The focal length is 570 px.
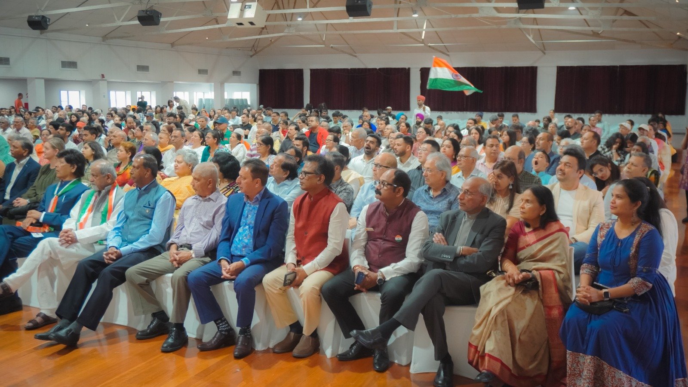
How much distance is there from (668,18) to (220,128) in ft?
31.1

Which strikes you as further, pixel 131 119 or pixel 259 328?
pixel 131 119

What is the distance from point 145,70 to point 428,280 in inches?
719

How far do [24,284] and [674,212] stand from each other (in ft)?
24.4

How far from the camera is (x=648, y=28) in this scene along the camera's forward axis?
13797 mm

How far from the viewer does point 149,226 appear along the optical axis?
3.93m

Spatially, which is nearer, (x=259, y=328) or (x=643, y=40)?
(x=259, y=328)

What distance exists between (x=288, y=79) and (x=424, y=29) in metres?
8.97

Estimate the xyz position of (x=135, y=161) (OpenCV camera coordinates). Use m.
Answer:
(-1.42, -0.22, 3.91)

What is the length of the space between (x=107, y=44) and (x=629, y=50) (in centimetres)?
1603

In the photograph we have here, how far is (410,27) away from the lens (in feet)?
54.5

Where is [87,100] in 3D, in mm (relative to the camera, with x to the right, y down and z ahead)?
(-8477, -3077, 18922)

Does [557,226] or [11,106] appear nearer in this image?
[557,226]

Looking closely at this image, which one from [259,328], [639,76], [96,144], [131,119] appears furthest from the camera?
[639,76]

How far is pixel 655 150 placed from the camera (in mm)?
7750

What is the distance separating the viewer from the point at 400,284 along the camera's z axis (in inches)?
123

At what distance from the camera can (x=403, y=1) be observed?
1250 centimetres

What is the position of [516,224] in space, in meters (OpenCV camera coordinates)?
(0.93, 0.17, 3.08)

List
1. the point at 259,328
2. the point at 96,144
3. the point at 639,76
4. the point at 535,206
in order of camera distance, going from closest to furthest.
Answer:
the point at 535,206 → the point at 259,328 → the point at 96,144 → the point at 639,76

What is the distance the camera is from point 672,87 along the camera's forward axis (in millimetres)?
16672

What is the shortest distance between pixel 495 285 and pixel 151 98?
19.7 metres

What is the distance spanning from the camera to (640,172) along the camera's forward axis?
402 cm

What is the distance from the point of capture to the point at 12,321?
391 cm
